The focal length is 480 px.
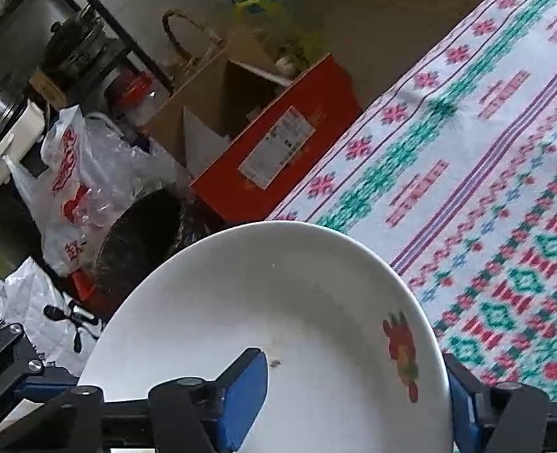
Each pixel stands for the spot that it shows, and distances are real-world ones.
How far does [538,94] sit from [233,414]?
205mm

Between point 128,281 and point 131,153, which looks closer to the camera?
point 128,281

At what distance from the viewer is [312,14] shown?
154.3cm

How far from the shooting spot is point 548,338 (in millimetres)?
148

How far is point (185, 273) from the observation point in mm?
200

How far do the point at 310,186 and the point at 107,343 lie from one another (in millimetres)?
131

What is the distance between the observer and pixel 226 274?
0.193m

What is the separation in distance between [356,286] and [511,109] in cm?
13.0

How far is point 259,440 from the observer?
161 millimetres

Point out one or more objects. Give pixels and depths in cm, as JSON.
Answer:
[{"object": "white plate", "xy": [301, 325], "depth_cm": 17.3}]

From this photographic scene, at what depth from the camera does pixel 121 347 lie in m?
0.199

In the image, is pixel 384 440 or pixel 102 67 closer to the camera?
pixel 384 440

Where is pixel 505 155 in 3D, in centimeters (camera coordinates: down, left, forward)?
(-3.3, -10.1, 20.0)

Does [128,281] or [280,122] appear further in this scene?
[128,281]

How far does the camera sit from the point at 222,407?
0.318ft

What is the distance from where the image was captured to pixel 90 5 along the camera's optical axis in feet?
3.692

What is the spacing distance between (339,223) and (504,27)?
157 millimetres

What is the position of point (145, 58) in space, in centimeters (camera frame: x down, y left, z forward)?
(-45.4, 37.3, 123.7)
